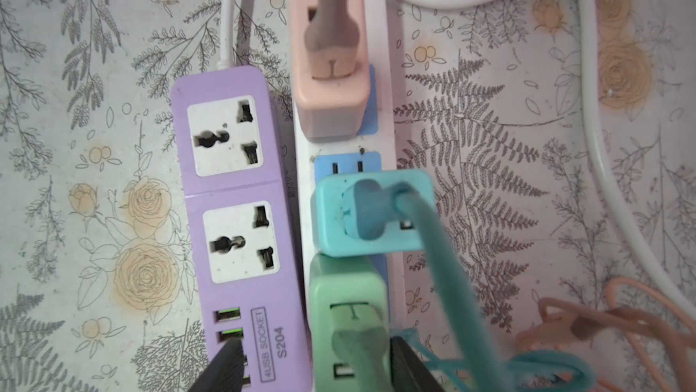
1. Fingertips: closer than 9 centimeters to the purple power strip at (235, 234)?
Yes.
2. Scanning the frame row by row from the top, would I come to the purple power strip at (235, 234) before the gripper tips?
Yes.
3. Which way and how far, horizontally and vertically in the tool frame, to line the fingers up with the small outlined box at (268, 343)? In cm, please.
Left by 2.1 centimeters; down by 2.9 centimeters.
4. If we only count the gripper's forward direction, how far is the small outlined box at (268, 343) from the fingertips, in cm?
~2.6 centimeters.
